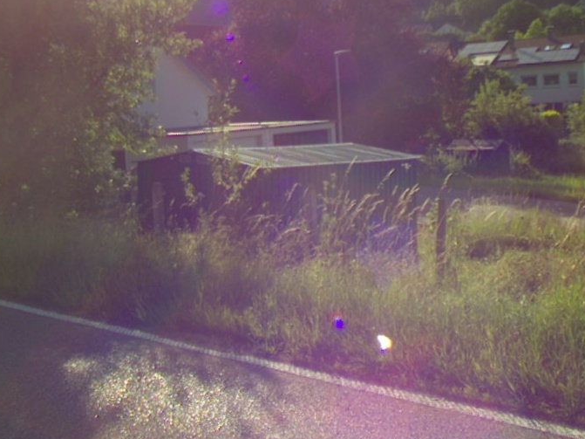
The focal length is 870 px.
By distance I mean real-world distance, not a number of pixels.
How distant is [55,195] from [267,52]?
30.3 metres

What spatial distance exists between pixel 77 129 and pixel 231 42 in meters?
32.9

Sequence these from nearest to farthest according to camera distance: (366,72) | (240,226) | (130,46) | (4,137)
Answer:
(240,226) → (4,137) → (130,46) → (366,72)

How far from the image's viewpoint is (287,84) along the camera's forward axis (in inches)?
1497

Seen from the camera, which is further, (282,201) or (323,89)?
(323,89)

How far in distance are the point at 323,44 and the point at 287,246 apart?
3128cm

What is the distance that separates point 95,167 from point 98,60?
4.99ft

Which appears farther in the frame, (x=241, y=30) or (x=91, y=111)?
(x=241, y=30)

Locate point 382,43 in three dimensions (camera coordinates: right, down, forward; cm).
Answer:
(396, -758, 3812)

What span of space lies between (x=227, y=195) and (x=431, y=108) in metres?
29.0

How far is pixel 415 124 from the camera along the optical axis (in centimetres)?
3704

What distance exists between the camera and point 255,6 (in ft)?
133

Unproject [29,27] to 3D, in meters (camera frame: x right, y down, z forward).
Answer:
(-3.31, -2.33, 10.61)

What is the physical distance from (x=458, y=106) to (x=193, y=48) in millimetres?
31517

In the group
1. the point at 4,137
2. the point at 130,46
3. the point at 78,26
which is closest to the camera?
the point at 4,137

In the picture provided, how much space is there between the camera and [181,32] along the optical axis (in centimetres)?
1233

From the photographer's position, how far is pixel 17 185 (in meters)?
11.6

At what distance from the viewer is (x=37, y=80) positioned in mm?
11289

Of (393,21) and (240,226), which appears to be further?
(393,21)

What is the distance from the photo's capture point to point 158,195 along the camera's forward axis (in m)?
11.5

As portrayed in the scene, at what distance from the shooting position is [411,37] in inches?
1532

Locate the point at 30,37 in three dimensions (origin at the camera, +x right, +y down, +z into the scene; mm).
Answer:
(-3367, -2246, 10852)

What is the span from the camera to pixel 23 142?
11.8 meters
